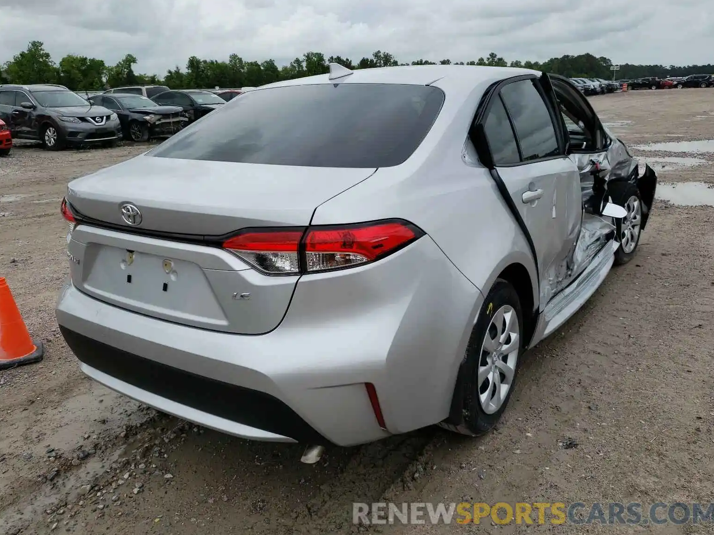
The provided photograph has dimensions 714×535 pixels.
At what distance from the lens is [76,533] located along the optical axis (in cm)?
242

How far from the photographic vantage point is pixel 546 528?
2341 millimetres

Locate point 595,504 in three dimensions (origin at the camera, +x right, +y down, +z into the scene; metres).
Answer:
(0.98, 0.98, 2.45)

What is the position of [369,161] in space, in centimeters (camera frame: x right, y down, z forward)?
(5, -43, 239)

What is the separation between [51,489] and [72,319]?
2.55 ft

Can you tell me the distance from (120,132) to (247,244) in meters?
16.5

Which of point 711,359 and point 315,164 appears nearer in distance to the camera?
point 315,164

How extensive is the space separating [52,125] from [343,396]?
1640cm

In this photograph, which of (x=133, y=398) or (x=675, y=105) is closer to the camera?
(x=133, y=398)

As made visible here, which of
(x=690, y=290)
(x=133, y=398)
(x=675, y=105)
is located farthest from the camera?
(x=675, y=105)

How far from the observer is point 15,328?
3.89 m

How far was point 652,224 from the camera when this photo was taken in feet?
22.4

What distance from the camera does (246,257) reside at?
81.6 inches

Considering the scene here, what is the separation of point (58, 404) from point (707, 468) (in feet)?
11.0

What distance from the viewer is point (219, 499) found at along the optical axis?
2.58m

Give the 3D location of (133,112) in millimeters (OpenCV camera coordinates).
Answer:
(-6553, -4563, 17540)

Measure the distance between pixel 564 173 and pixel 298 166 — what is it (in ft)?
6.06

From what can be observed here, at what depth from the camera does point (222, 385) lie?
214 cm

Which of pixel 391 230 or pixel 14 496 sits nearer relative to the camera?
pixel 391 230

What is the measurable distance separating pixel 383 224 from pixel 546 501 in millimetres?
1383

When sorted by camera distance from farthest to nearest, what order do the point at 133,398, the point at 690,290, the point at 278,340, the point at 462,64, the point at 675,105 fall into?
the point at 675,105 > the point at 690,290 > the point at 462,64 > the point at 133,398 > the point at 278,340

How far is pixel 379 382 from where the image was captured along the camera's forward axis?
2.09 metres

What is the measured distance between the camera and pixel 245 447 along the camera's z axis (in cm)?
295
